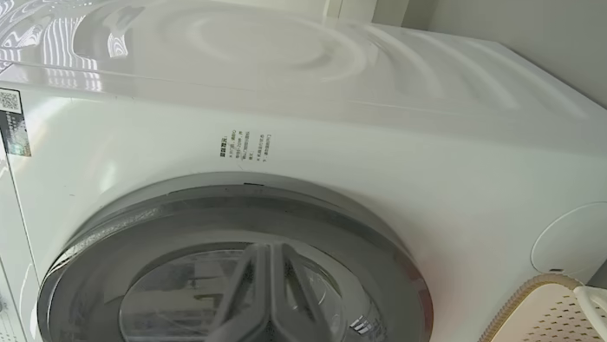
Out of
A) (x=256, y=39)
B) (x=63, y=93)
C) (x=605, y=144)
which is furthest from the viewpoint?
(x=256, y=39)

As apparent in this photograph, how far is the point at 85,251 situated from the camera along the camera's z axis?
1.256 ft

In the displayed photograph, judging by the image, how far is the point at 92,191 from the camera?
391 millimetres

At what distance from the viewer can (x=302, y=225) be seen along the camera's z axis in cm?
39.3

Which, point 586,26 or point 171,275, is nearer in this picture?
point 171,275

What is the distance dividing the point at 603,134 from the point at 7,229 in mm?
632

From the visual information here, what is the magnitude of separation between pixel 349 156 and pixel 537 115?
0.728 ft

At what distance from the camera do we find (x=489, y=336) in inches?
21.27

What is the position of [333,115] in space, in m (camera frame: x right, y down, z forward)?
(0.024, -0.051, 0.394)

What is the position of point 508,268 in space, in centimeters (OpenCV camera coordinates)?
(23.1, 11.2, 50.8)

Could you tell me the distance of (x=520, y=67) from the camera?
25.08 inches

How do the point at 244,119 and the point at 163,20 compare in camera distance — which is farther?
the point at 163,20

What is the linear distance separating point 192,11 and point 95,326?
45.2 cm

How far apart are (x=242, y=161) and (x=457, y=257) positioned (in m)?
0.268

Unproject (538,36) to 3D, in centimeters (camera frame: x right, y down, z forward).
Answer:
(36.0, -20.9, 70.5)

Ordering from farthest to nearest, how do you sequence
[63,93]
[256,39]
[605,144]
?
1. [256,39]
2. [605,144]
3. [63,93]

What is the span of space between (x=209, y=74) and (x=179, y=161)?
100mm

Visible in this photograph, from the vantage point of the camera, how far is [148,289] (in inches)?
18.48

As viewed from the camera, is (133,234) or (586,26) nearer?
(133,234)

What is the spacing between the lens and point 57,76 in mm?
358

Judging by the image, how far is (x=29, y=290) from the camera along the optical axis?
1.518ft

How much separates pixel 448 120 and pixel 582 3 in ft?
1.217

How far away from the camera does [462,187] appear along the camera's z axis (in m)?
0.438
